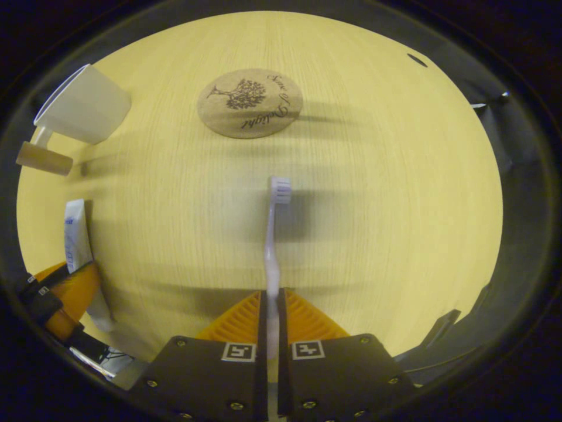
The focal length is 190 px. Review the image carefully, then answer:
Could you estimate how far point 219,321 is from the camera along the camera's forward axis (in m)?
0.090

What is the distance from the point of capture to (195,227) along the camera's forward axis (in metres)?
0.142

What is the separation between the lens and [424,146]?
156mm

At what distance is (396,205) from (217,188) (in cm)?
16.0

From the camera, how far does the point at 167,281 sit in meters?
0.139

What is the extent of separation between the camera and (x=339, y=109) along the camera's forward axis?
0.492ft

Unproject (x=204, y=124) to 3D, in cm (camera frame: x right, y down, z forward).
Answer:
(-6.8, -8.9, 14.3)

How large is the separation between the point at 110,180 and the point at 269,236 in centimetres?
17.7

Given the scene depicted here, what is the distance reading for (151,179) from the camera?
0.138 meters

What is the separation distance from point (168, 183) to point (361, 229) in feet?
0.567

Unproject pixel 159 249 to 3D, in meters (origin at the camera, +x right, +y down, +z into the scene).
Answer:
(-0.107, 0.038, 0.139)

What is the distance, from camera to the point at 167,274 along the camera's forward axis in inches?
5.46

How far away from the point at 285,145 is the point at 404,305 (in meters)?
0.234

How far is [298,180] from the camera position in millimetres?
148

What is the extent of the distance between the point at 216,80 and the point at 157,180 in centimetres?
13.0

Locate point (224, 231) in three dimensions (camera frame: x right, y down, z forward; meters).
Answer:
(-0.045, 0.018, 0.144)

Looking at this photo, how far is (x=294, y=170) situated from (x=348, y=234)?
7.5 cm

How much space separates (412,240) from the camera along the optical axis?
0.156 metres
